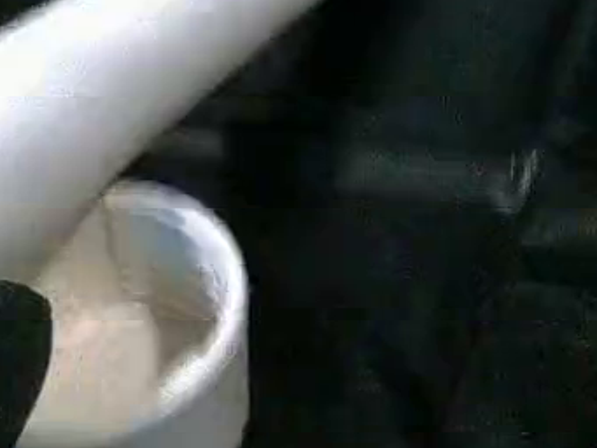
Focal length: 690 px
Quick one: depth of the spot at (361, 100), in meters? 0.242 m
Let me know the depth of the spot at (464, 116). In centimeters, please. 23.5 cm
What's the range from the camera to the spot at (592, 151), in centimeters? 21.8 cm
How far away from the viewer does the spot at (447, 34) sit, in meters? 0.274 m
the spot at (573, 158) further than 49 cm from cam No
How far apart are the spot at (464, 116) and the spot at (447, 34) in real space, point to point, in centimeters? 5.3 cm
